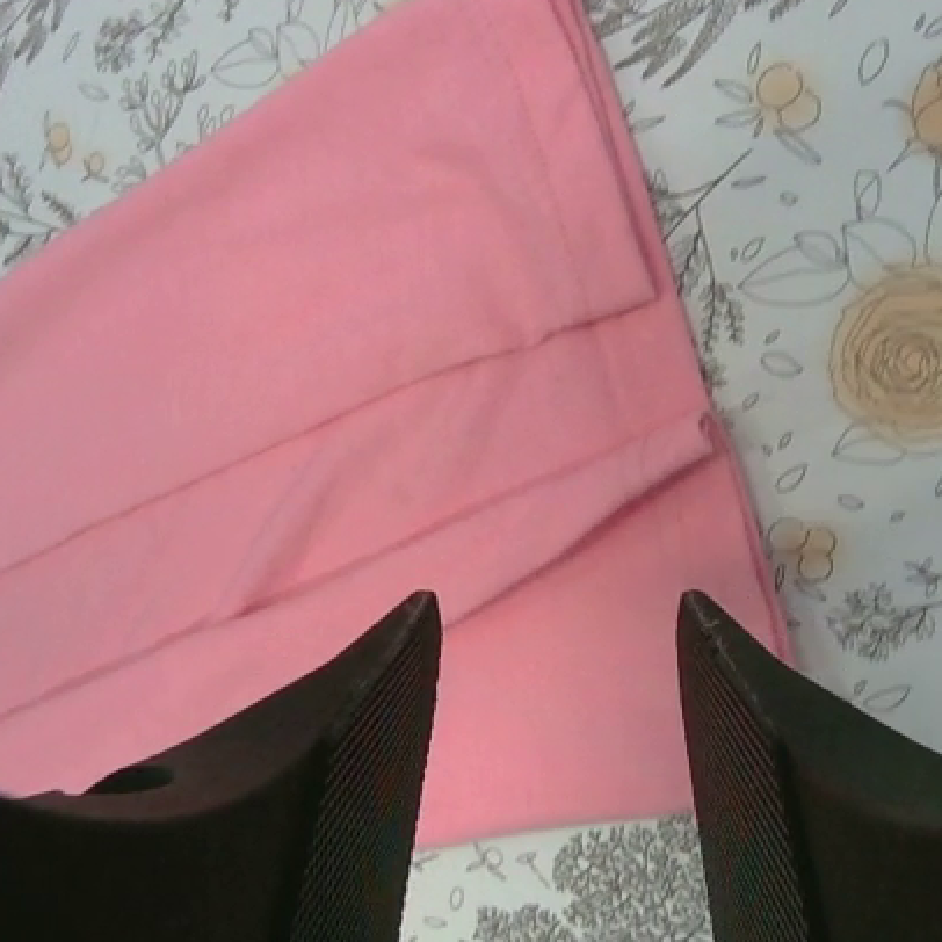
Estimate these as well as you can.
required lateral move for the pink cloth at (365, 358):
left
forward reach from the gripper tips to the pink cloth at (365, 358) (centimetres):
12.0
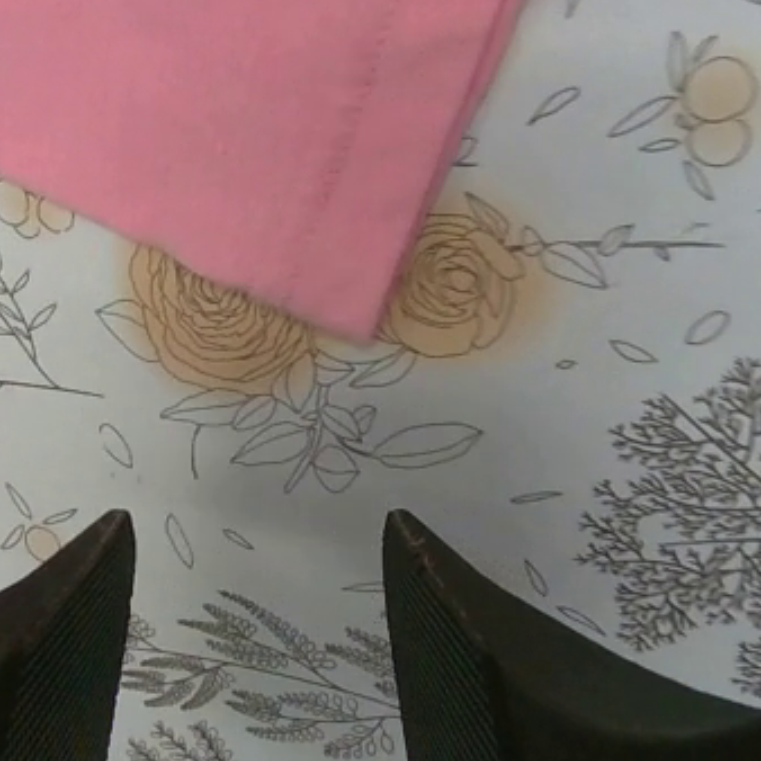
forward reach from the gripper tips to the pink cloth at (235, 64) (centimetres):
6.7
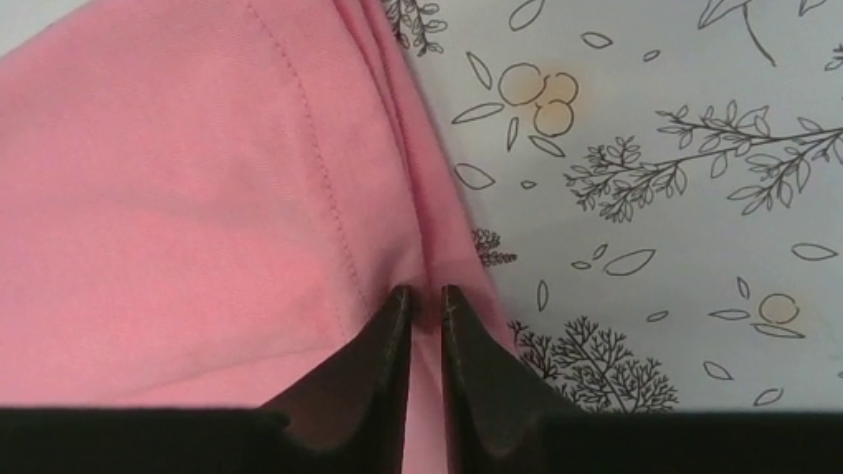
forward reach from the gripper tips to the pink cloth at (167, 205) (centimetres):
2.8
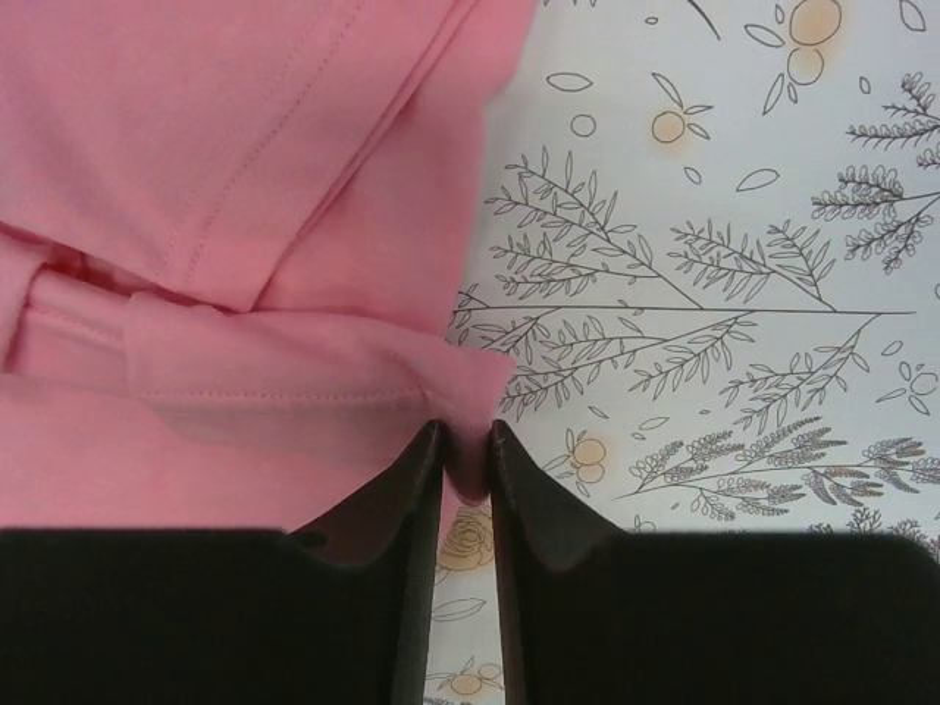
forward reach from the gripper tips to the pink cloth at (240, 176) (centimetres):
4.1
